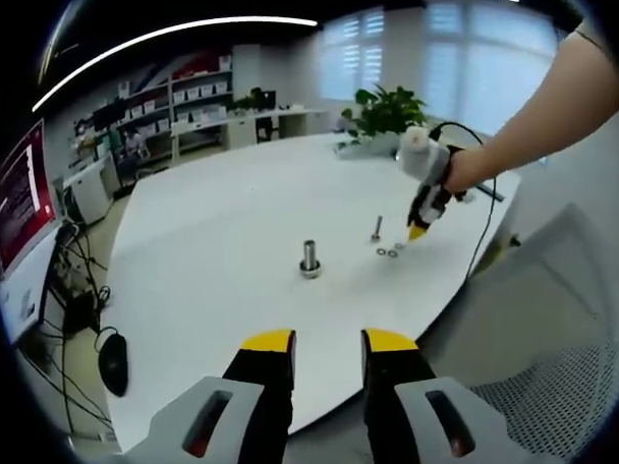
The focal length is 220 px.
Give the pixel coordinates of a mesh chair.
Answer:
[556, 373]

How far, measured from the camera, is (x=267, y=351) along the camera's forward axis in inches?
3.42

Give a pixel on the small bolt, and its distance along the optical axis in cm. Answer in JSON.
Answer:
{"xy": [376, 234], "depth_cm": 45.1}

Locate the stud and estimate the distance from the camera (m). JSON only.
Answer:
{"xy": [310, 259], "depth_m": 0.355}

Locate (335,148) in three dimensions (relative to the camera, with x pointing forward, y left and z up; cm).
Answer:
(90.1, -11.1, 37.2)

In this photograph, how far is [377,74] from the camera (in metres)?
2.445

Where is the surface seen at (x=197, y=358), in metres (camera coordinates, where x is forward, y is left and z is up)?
(0.241, 0.167, -0.180)

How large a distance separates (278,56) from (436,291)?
6049 mm

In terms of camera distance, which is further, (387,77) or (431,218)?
(387,77)

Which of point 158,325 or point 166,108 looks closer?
point 158,325

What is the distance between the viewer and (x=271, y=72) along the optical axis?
4294 mm

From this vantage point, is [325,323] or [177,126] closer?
[325,323]

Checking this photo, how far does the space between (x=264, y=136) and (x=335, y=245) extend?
13.530ft

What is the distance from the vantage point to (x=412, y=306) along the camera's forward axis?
0.309 m

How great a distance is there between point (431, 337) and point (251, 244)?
38.1cm

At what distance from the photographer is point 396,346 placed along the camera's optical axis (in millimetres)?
82

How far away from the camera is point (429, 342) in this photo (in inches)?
10.11

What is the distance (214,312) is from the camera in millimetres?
309

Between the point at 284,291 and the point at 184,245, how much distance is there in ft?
0.907

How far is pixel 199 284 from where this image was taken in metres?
0.355

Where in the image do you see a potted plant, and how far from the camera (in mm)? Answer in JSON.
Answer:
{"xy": [386, 109], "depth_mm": 824}
